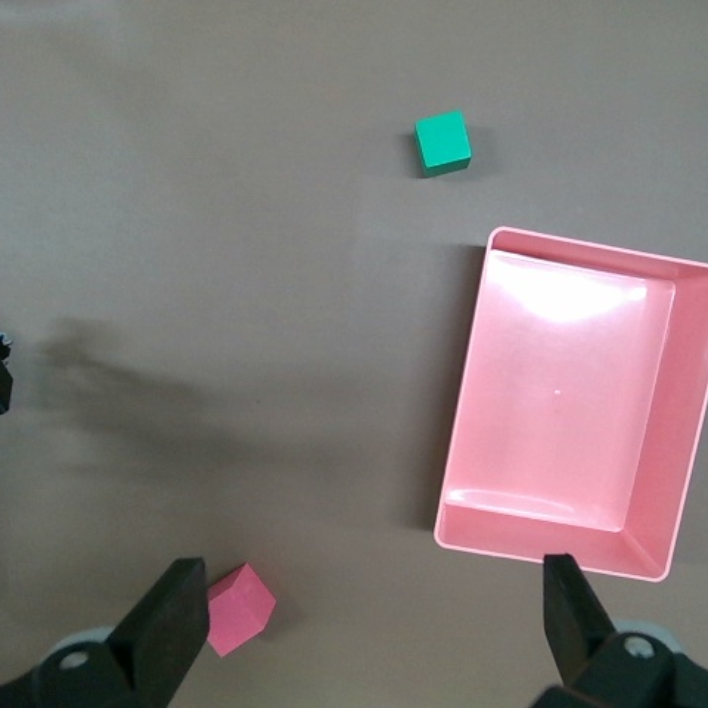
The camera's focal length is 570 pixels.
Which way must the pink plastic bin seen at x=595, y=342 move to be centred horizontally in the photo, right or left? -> Left
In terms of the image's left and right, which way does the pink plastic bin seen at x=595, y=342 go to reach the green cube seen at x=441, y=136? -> Left
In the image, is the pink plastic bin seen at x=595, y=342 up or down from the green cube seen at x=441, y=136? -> Down
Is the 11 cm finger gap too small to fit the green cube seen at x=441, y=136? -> No
